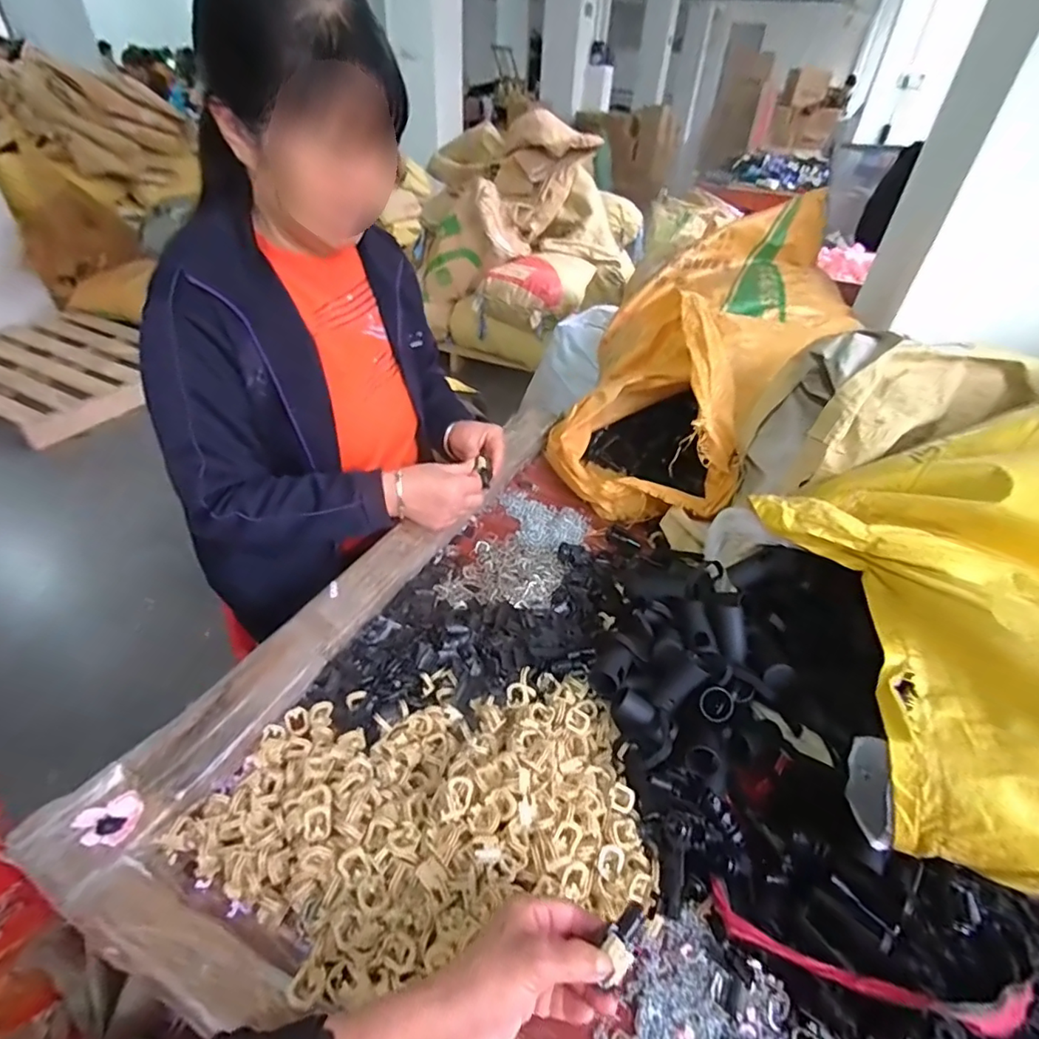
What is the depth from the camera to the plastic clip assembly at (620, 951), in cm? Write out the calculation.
Edges: (631, 903), (609, 988)
True span parallel to the image plane ≈ 5.7 cm
Span in pixels = √((631 − 609)² + (988 − 903)²) = 88 px
Focal length ≈ 530 px
Depth = focal length × true span / span in pixels = 530 × 5.7 / 88 = 34.3 cm
